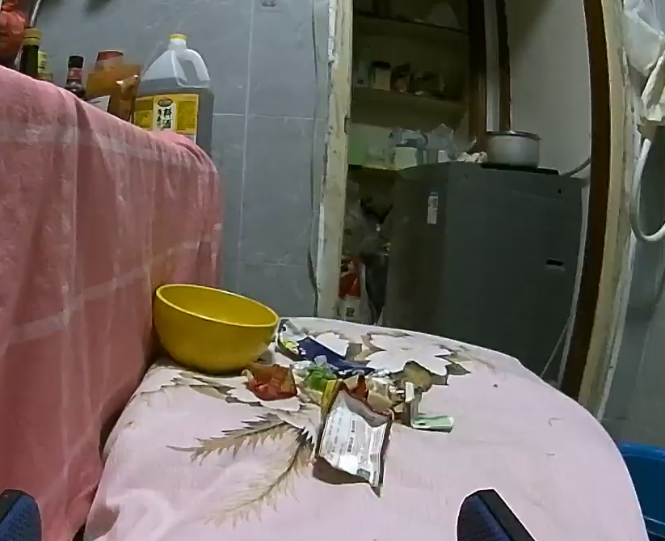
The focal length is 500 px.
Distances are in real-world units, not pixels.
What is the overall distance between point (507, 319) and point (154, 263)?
1.208 meters

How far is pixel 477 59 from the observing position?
2.182 m

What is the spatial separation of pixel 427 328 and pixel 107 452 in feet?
3.979

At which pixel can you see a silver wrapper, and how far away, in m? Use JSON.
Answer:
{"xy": [352, 439], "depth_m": 0.333}

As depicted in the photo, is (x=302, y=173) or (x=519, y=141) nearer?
(x=302, y=173)

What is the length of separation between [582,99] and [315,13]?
1.023 meters

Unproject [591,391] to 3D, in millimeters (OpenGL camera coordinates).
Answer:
(675, -275, -1126)

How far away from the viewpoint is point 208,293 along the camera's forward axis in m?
0.595

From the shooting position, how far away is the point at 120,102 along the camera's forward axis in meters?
0.783

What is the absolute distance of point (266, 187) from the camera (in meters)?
0.972

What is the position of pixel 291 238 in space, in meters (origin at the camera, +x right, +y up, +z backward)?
(-0.081, 0.063, -0.990)

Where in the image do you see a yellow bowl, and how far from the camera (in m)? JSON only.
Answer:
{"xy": [215, 326], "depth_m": 0.472}

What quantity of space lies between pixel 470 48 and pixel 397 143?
62.1 centimetres

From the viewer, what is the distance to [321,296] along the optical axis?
3.327ft

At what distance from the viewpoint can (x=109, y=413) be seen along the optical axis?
1.255 feet

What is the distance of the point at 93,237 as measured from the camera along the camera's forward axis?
0.303m

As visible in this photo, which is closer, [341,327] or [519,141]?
[341,327]

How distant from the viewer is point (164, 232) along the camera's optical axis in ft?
1.674
